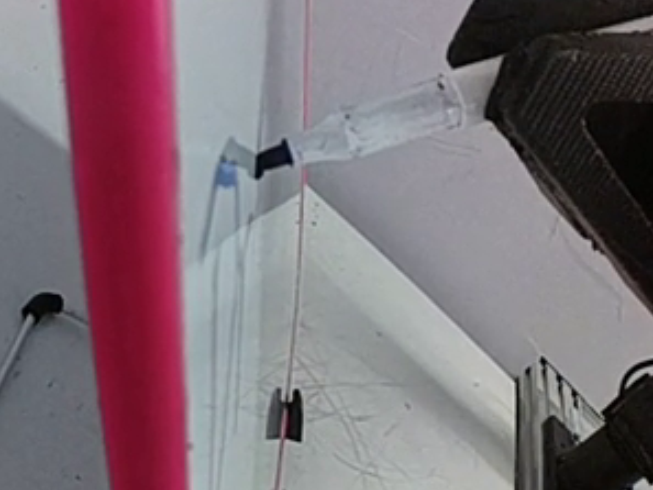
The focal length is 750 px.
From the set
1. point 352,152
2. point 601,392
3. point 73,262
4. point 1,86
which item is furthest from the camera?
point 601,392

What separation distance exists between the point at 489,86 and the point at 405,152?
68.9 cm

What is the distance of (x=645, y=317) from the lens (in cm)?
80.6

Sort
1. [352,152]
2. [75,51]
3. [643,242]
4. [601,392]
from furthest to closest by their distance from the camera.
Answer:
[601,392] → [643,242] → [352,152] → [75,51]

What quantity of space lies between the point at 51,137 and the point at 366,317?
312mm

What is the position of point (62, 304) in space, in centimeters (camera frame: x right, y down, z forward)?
(-15.1, 3.4, 40.9)

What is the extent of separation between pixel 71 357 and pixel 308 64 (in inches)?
19.59

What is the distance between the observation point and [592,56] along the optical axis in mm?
116

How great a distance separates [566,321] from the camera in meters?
0.827

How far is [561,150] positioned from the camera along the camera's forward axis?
0.410ft

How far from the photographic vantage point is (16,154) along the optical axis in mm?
492

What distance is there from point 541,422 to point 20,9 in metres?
0.670

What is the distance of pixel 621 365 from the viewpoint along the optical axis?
2.724 feet

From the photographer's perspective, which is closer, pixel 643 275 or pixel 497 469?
pixel 643 275

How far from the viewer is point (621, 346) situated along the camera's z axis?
0.823m

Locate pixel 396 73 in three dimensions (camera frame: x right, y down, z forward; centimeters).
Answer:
(7.7, -18.0, 78.0)

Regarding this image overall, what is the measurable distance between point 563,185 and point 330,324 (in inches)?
19.18

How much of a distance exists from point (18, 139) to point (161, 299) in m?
0.516

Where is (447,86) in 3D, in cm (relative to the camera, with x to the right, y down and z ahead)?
(2.0, -2.6, 12.1)

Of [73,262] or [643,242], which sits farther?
[73,262]

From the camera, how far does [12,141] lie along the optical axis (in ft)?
1.646

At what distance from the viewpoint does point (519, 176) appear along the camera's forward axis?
0.789 metres

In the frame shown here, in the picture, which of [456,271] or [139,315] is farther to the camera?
[456,271]
